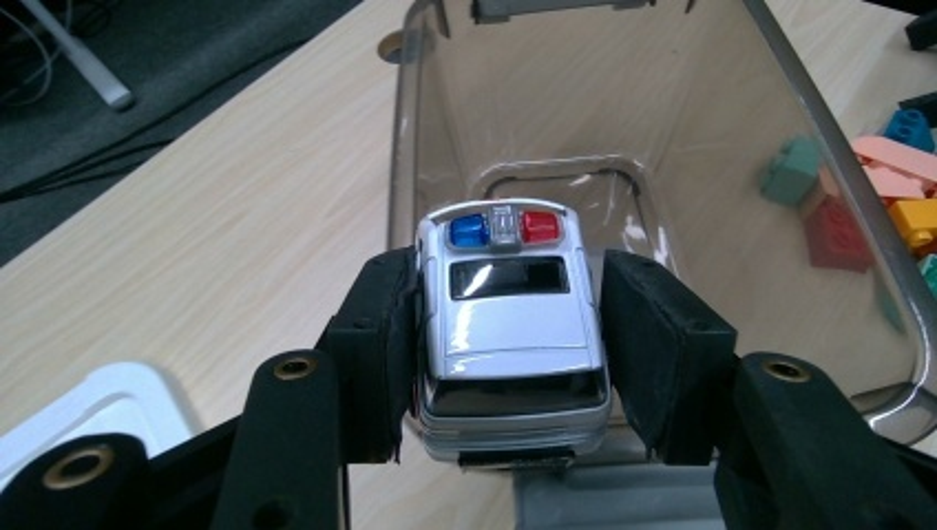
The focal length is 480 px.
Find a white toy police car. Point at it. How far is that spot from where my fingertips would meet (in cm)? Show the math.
Where the fingertips would meet: pixel (509, 296), depth ≈ 11.4 cm
White toy police car: pixel (511, 391), depth ≈ 8.8 cm
Ahead = object depth - fingertip depth = 8.8 - 11.4 = -2.6 cm
Right of the fingertips ≈ -0.2 cm
Down from the fingertips ≈ 1.6 cm
Distance = √(ahead² + right² + down²) = √((-2.6)² + (-0.2)² + 1.6²) = 3.1 cm
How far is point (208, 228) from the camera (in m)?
0.351
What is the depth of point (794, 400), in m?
0.063
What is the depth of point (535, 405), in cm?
8.7
